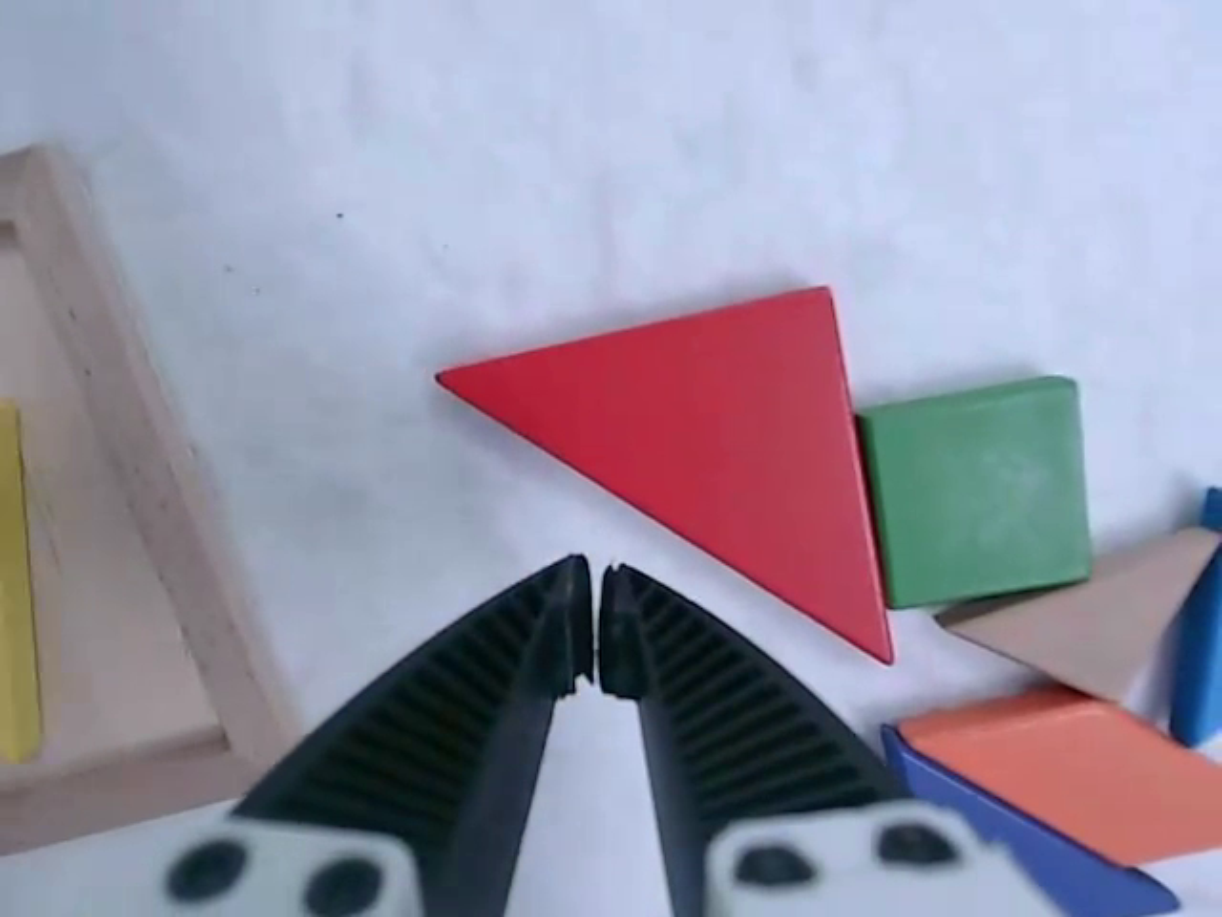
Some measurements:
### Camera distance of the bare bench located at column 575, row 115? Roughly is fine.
6 inches

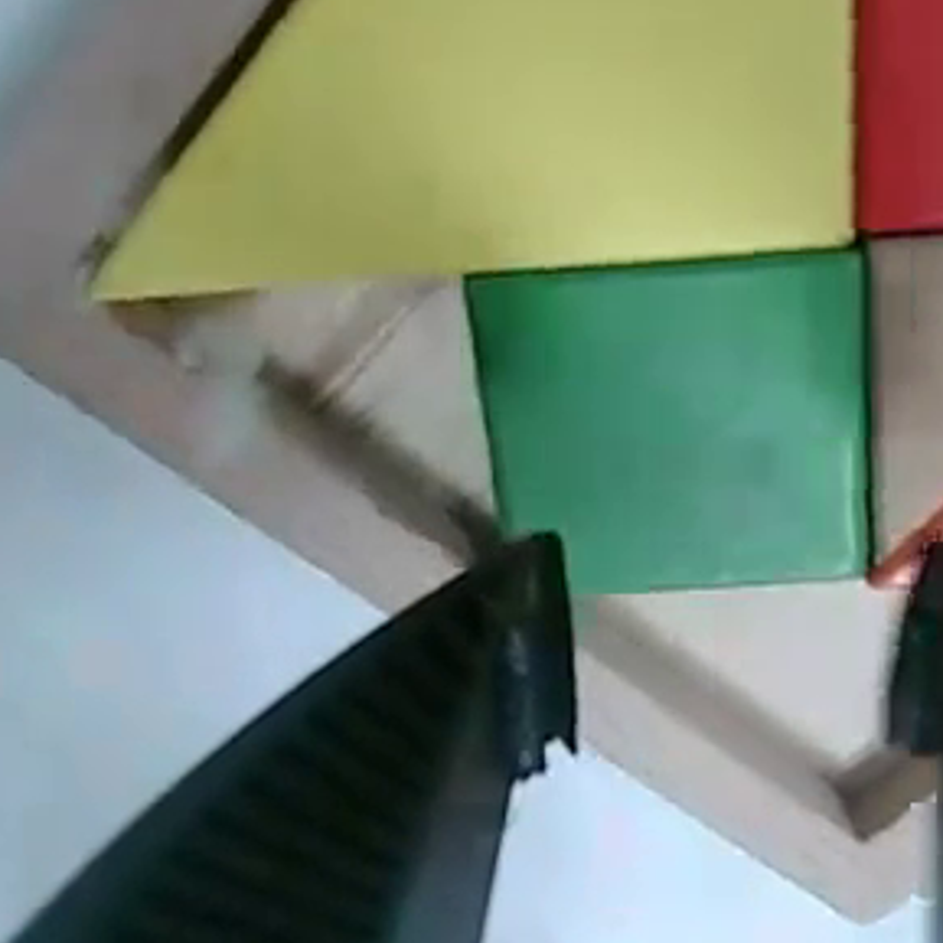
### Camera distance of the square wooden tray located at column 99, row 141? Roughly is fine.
6 inches

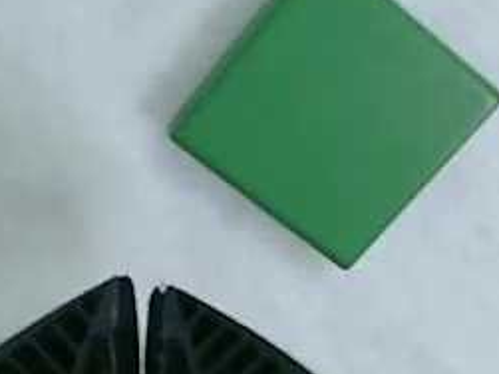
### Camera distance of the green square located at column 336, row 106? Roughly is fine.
5 inches

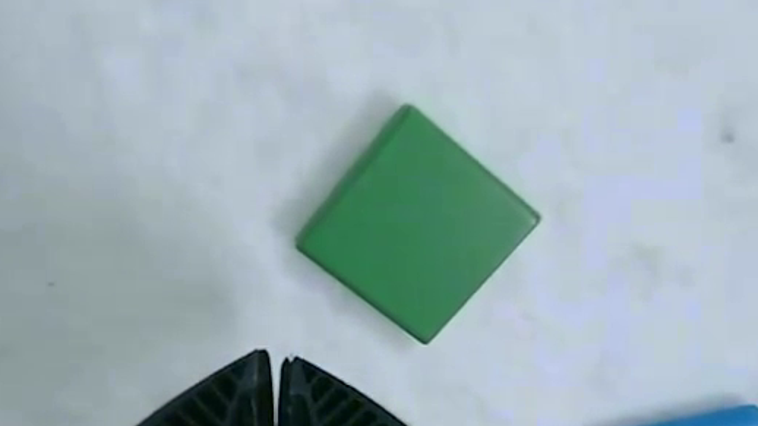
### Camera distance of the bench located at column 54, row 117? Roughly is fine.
5 inches

